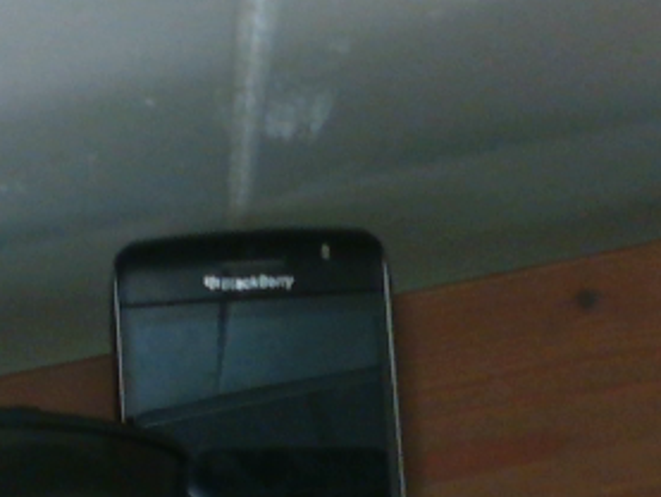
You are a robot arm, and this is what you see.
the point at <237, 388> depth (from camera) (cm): 30.8
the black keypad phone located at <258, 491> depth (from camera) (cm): 30.2
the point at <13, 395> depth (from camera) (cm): 31.3
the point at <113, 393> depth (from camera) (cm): 31.4
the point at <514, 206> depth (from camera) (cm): 41.7
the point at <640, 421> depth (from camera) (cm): 32.0
